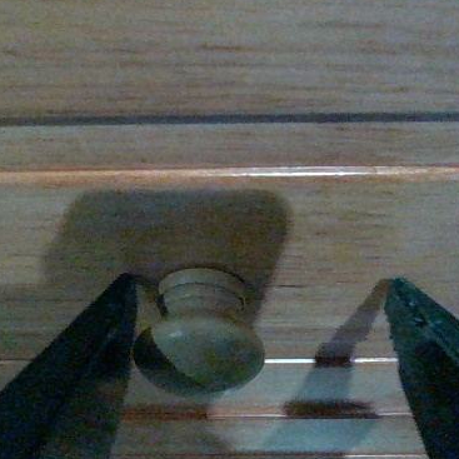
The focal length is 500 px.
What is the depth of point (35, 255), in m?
0.094
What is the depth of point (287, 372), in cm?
13.0
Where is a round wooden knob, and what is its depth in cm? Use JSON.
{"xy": [198, 333], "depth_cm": 8.5}
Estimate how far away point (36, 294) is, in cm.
10.3
